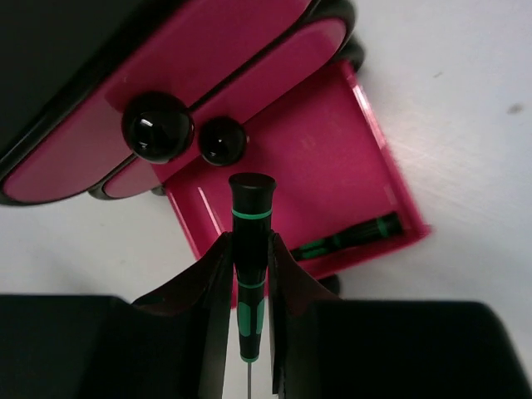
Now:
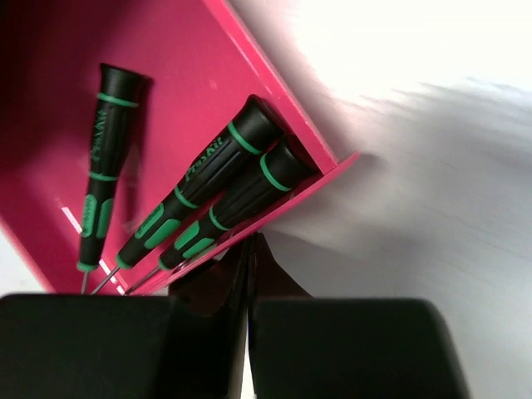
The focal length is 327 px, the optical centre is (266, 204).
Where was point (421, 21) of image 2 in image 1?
[429, 140]
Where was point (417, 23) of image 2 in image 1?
[427, 140]
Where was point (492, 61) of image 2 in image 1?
[457, 161]
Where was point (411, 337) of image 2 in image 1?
on the gripper
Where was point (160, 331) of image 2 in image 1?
on the gripper
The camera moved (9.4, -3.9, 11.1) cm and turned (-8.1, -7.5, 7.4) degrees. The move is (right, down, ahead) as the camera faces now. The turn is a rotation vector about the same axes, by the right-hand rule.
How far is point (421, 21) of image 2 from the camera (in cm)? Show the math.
In image 1: (429, 140)
Lens distortion: small
Without the rotation = (429, 140) rotated by (8.1, 7.5, -7.4) degrees = (481, 57)
Parallax in x = 481 - 421 = 60 px
Pixels from centre = 481 - 266 = 215 px
Depth = (focal length · move right - pixels from centre · move ahead) / parallax = (327 · 9.4 - 215 · 11.1) / 60 = (3073.8 - 2386.5) / 60 = 687.3 / 60 = 11.5 cm
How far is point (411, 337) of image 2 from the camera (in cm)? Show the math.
In image 1: it moves with the camera, so can't triangulate
Depth ≈ 3.1 cm
